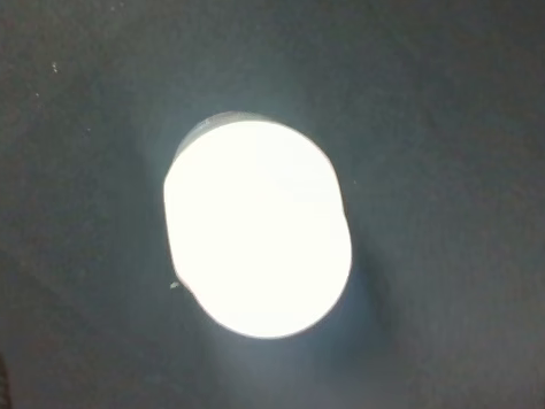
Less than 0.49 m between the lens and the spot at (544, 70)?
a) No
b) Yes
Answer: b
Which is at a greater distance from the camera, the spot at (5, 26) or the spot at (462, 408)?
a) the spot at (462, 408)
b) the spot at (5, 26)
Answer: a
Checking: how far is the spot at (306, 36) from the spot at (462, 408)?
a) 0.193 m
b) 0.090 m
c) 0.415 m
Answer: a
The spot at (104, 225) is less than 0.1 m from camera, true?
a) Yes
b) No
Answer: b
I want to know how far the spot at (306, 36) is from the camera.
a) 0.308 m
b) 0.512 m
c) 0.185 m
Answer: a
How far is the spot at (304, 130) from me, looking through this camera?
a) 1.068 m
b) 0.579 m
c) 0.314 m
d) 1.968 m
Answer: c
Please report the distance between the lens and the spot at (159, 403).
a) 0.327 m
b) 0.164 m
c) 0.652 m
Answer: a
